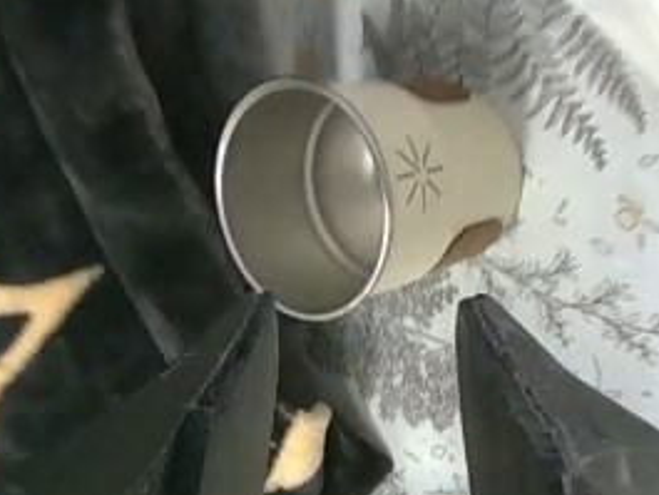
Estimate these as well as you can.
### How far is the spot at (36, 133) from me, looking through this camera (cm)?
32.1cm

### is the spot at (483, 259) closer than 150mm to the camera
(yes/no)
no

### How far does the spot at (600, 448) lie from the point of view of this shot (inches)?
3.4in

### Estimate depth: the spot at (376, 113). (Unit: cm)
29.3cm

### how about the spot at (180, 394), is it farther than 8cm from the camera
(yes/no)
yes

